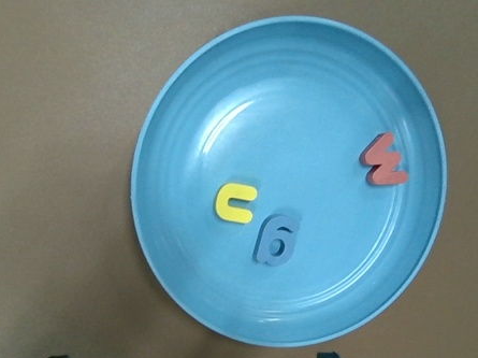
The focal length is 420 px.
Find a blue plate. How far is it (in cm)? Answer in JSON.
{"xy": [276, 110], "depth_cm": 26.0}
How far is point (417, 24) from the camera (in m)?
0.27
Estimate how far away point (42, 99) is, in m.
0.24
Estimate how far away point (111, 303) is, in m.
0.26
